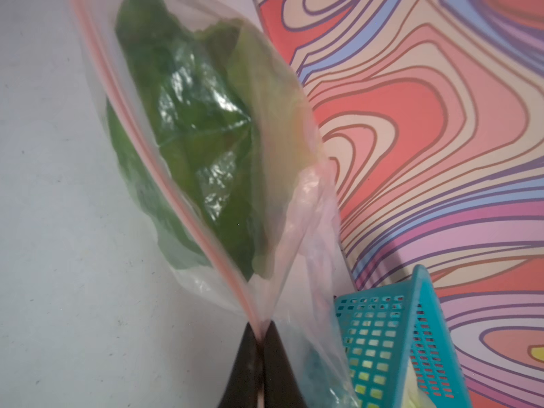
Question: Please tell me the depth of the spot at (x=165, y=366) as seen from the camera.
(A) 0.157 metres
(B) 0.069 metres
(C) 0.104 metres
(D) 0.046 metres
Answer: A

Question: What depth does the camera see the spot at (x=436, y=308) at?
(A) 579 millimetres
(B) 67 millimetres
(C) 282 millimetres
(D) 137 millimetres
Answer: C

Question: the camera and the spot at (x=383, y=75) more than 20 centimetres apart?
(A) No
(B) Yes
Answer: B

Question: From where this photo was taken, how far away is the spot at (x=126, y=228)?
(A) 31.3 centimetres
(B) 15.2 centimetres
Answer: B

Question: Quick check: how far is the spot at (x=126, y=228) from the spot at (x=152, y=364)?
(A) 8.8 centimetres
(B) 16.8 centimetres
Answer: A

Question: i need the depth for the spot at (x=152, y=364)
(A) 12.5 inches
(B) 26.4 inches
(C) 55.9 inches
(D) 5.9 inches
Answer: D

